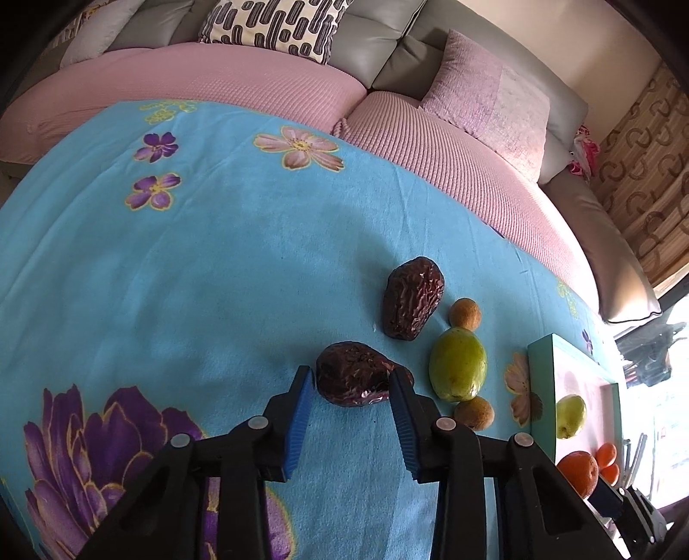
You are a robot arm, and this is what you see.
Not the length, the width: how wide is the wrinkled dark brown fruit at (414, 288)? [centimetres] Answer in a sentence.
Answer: From the image, the width of the wrinkled dark brown fruit at (414, 288) is estimated at 3.5cm.
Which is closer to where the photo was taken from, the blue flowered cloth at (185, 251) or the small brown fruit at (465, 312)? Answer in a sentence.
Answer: Depth-wise, of the blue flowered cloth at (185, 251) and the small brown fruit at (465, 312), the nearer is the blue flowered cloth.
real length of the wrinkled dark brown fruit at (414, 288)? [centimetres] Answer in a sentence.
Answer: The estimate for the length of the wrinkled dark brown fruit at (414, 288) is 5.6cm.
